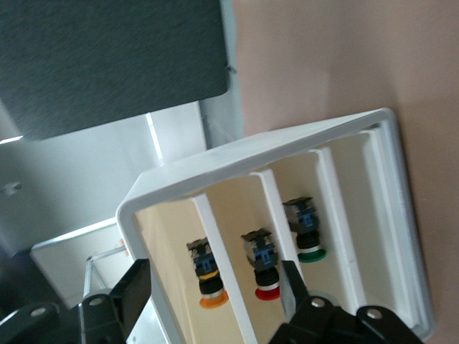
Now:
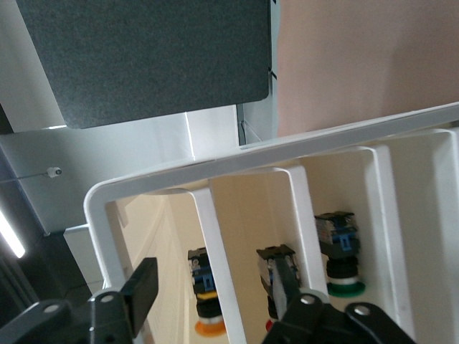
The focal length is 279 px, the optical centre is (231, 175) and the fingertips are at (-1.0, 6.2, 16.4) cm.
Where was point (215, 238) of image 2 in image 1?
[213, 231]
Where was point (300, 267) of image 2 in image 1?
[276, 244]
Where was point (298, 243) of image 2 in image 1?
[273, 226]
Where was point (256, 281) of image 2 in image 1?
[244, 260]
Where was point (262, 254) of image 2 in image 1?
[247, 238]
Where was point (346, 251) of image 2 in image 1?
[309, 227]
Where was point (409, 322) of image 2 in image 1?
[356, 269]
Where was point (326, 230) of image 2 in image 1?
[293, 213]
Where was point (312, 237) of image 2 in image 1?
[283, 220]
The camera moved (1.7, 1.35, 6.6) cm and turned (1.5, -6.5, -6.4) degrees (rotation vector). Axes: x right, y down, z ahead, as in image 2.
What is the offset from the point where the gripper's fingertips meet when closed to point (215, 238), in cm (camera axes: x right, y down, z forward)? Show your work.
Same point in image 1: (213, 231)
Lens distortion: small
Corrected for the turn = (213, 231) rotated by (-1.5, 6.5, 6.4) degrees = (238, 238)
Disparity in x = 238 - 215 = 23 px
Pixels from centre = 238 - 231 = 7 px
Depth = (focal length · move right - pixels from centre · move ahead) / disparity = (279 · 1.7 - 7 · 6.6) / 23 = (474.3 - 46.2) / 23 = 428.1 / 23 = 18.6 cm
Right of the camera = (x - centre x) · depth / focal length = (215 - 231) · 18.6 / 279 = -1.1 cm
Down from the camera = (y - centre y) · depth / focal length = (238 - 175) · 18.6 / 279 = 4.2 cm
Offset = (right, down, depth) - fingertips = (-1.1, 4.2, 18.6) - (-1.0, 6.2, 16.4) = (-0.1, -2.0, 2.2) cm
Between the fingers? no
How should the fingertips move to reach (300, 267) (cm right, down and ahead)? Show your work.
Same point in image 1: (276, 244)
Lens distortion: small
Corrected for the turn = (276, 244) rotated by (-1.5, 6.5, 6.4) degrees = (301, 260)
Disparity in y = 260 - 267 = -7 px, too small to triangulate
Estimated depth ≈ 23.4 cm
Right of the camera = (x - centre x) · depth / focal length = (300 - 231) · 23.4 / 279 = 5.8 cm
Down from the camera = (y - centre y) · depth / focal length = (267 - 175) · 23.4 / 279 = 7.7 cm
Offset = (right, down, depth) - fingertips = (5.8, 7.7, 23.4) - (-1.0, 6.2, 16.4) = (6.8, 1.5, 7.0) cm
Between the fingers? no
